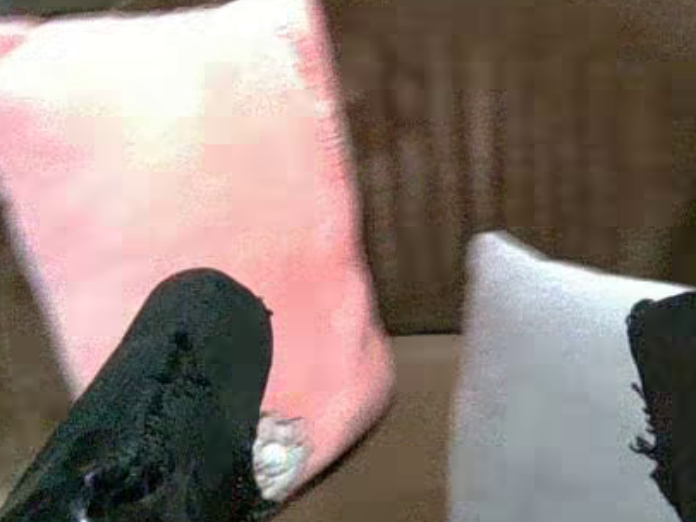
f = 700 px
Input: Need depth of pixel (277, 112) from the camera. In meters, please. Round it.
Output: 0.49 m
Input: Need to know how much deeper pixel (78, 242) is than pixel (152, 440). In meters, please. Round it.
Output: 0.36 m
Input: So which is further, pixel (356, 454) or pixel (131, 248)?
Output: pixel (356, 454)
